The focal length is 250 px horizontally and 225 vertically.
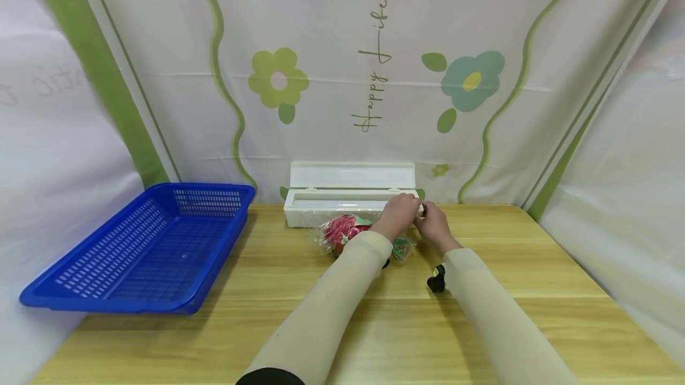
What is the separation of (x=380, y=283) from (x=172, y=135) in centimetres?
62.5

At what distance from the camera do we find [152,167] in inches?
24.14

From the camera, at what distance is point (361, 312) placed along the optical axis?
0.471 metres

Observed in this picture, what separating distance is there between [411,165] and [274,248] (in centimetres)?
42.9

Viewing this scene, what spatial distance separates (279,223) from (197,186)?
23.0cm

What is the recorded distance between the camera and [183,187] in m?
0.637

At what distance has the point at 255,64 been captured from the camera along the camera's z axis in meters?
0.509

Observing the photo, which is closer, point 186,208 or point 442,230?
point 442,230

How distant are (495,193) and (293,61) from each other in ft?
2.188

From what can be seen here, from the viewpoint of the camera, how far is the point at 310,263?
0.554 m

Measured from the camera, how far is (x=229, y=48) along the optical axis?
1.610 ft

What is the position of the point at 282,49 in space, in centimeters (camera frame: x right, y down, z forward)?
(-11.9, -31.7, 49.3)

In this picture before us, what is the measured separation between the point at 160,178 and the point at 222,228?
0.216 m

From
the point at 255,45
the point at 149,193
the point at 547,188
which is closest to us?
the point at 255,45

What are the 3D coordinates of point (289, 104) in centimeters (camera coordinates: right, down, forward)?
(-12.2, -22.5, 56.8)

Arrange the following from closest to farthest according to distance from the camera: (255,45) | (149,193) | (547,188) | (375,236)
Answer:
(375,236) < (255,45) < (149,193) < (547,188)

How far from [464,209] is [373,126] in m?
0.393

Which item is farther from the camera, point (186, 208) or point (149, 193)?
point (186, 208)

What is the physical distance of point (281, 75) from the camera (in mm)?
526

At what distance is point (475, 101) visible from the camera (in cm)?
56.3

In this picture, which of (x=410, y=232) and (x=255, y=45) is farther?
(x=410, y=232)

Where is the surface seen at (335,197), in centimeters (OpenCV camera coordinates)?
(-2.1, 1.4, 67.2)

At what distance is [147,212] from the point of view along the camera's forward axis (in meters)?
0.590
